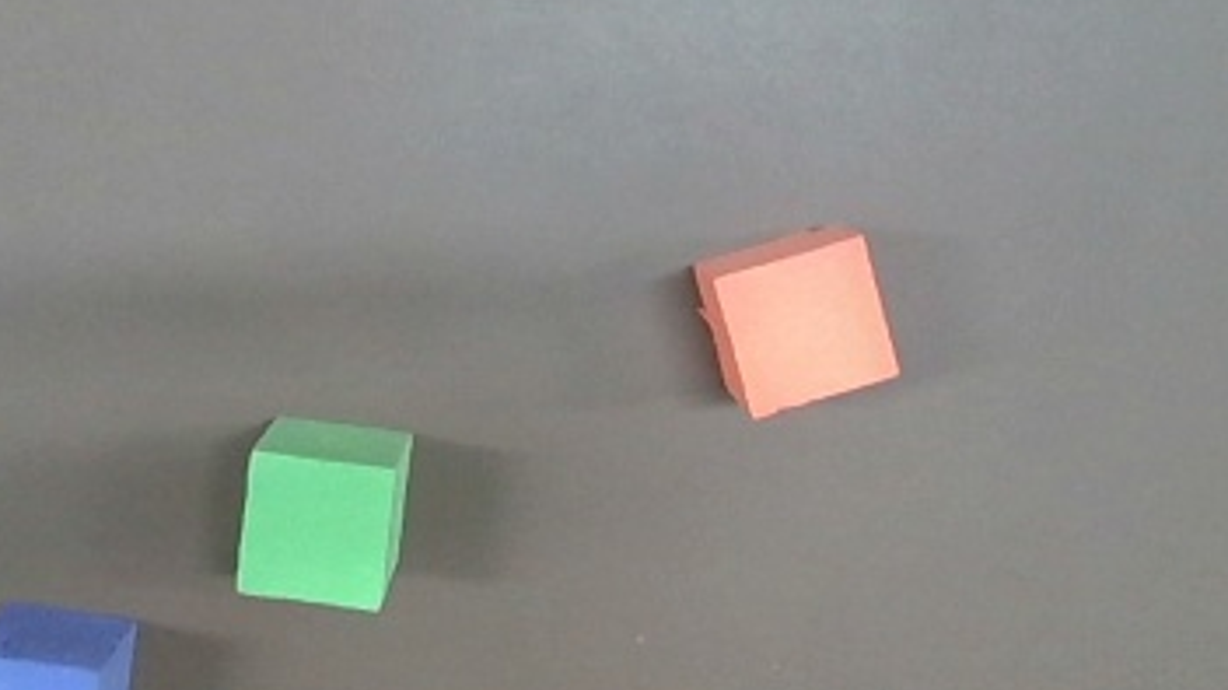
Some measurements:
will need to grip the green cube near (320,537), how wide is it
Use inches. around 2.4 inches
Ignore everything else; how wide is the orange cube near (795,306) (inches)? around 2.6 inches
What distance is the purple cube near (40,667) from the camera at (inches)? around 21.5 inches
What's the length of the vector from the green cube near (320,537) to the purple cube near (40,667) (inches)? around 5.0 inches
